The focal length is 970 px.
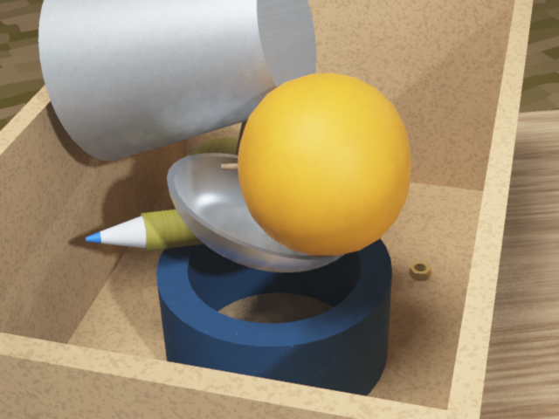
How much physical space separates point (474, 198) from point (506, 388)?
144mm

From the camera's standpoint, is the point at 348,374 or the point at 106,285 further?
the point at 106,285

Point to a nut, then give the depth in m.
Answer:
[420, 271], 0.496 m

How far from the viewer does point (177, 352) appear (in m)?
0.415

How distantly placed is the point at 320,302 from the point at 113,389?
20.9cm

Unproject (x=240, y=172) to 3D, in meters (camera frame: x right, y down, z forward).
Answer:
(-0.014, -0.014, 0.359)

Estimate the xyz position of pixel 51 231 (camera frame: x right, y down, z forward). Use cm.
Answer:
(-10.0, 1.0, 42.8)

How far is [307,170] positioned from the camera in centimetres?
33.6

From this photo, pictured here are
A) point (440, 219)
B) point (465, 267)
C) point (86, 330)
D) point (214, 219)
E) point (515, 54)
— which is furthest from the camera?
point (440, 219)

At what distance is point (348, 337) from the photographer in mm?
395

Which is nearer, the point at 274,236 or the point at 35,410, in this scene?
the point at 35,410

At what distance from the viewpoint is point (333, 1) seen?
0.511 m

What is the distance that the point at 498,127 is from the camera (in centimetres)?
38.4

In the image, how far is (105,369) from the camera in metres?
0.279

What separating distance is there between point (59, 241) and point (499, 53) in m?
0.242

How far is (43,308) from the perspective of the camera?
0.429m

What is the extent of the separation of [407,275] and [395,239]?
0.100 feet

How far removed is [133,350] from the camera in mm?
454
